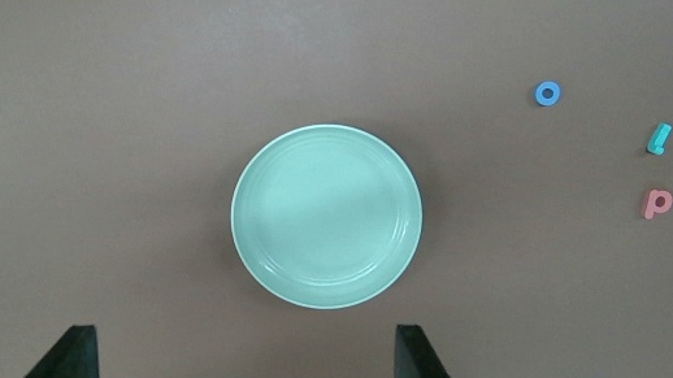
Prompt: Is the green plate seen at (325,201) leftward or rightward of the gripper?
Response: Right.

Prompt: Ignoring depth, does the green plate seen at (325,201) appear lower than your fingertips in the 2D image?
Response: No.

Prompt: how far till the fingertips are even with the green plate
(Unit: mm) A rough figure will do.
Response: 377 millimeters.

